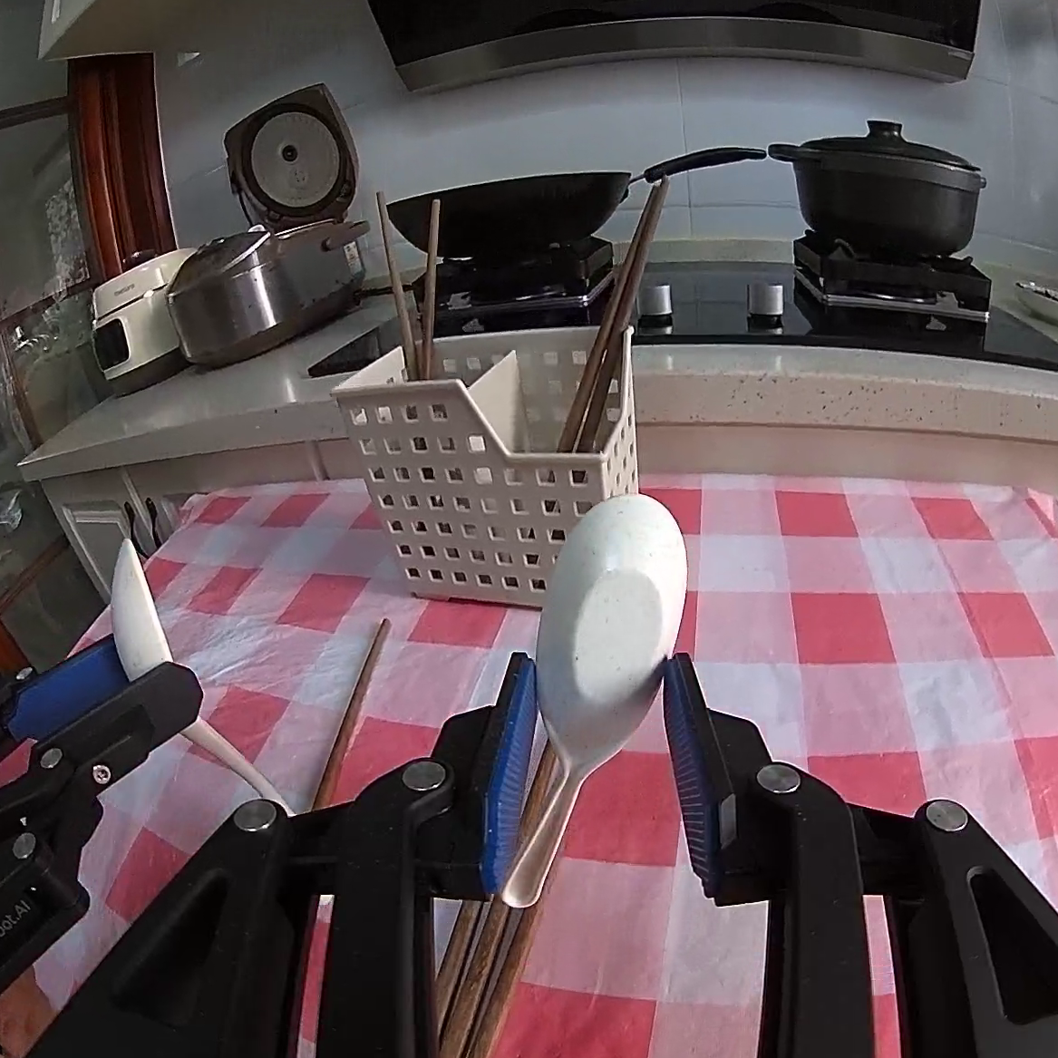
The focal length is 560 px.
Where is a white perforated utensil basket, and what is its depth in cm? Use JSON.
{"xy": [469, 487], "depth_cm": 28.7}
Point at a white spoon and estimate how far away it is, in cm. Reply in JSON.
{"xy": [620, 572], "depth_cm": 11.7}
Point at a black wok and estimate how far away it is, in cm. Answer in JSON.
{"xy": [514, 217], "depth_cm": 52.2}
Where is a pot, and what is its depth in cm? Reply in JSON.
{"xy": [877, 192], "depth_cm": 44.5}
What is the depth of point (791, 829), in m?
0.069
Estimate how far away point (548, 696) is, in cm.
11.9
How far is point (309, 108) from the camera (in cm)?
63.8
